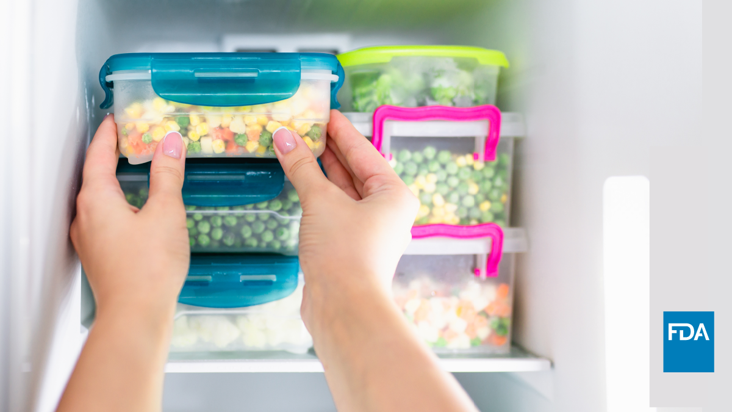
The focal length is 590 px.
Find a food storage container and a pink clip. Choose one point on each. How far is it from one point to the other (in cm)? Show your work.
Food storage container: pixel (220, 101), depth ≈ 41.1 cm
Pink clip: pixel (441, 115), depth ≈ 46.0 cm
Difference across the image ≈ 16.0 cm
Depth difference = 46.0 - 41.1 = 4.9 cm
Total distance = √(difference across the image² + depth difference²) = √(16.0² + 4.9²) = 16.7 cm
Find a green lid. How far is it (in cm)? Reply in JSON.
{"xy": [421, 51], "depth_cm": 46.3}
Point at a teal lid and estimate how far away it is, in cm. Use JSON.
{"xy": [219, 75], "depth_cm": 40.8}
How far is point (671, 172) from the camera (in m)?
0.350
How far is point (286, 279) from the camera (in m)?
0.460
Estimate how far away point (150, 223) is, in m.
0.352
